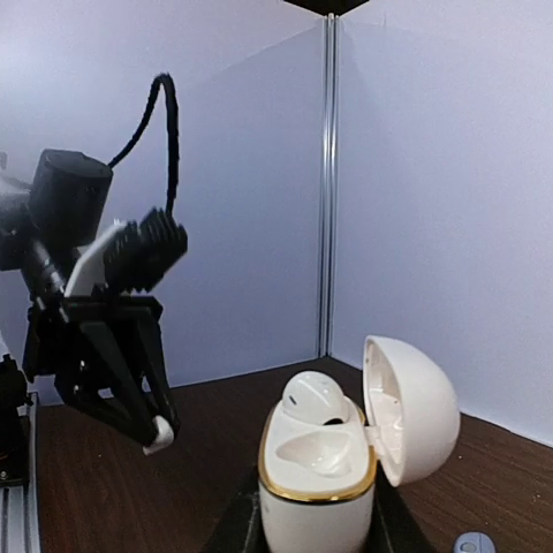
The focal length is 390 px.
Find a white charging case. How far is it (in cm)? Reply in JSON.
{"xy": [317, 469], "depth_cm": 7.0}
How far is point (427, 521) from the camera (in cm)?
38.9
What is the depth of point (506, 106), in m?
0.60
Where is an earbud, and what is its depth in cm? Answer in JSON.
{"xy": [315, 400], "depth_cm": 8.9}
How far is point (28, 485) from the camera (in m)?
0.37
